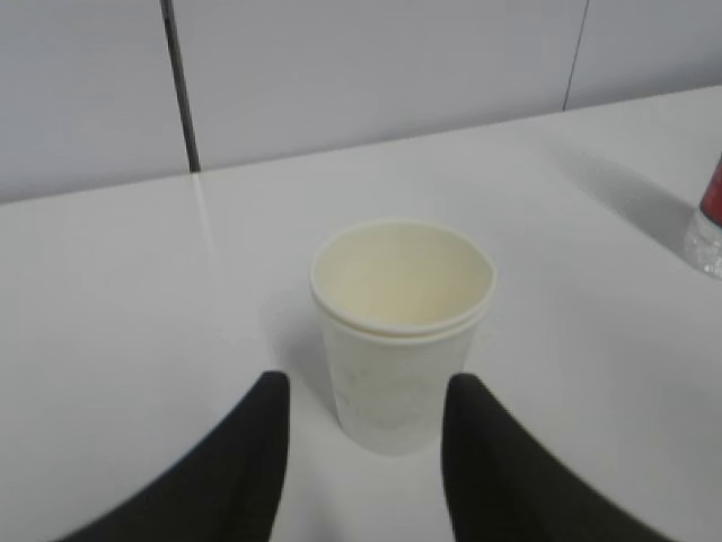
Okay, point (375,360) versus point (82,442): which one's closer to the camera?
Answer:
Point (375,360)
Which one is more distant from the lens: point (333,181) or point (469,254)?
Answer:
Point (333,181)
I'm wondering how far point (632,190) is from point (333,181). (Unit: centimeters) Round it.
Answer:
24 cm
Tell me the distance between the camera and point (459,110). (Unit: centimeters) Round it.
Answer:
54 cm
depth from camera for point (632,190)
(Unit: centimeters) Round it.
Answer:
45 cm
Say the depth of point (56,349). (Unit: centimeters) Round it.
Answer:
29 cm
What's the straight distance from point (459,110) over to point (375,360) in centimeters? Round it.
Answer:
40 cm
